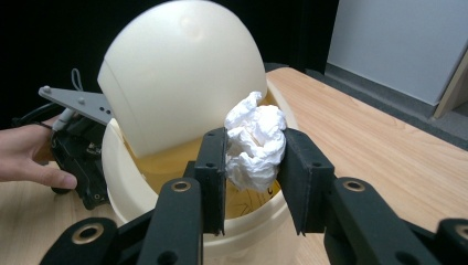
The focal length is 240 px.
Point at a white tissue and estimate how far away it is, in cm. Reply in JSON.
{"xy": [254, 124], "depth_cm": 10.0}
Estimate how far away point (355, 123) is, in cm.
39.3
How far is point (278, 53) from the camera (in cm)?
163.3
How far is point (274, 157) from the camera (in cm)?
9.2
